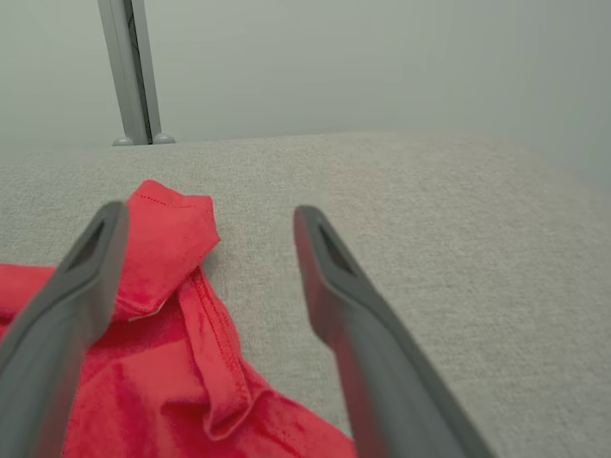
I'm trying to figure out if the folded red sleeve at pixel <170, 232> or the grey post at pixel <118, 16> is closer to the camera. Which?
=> the folded red sleeve
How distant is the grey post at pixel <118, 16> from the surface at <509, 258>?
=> 56.8 cm
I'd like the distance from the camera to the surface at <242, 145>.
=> 40.0 cm
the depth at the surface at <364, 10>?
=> 60.4 cm
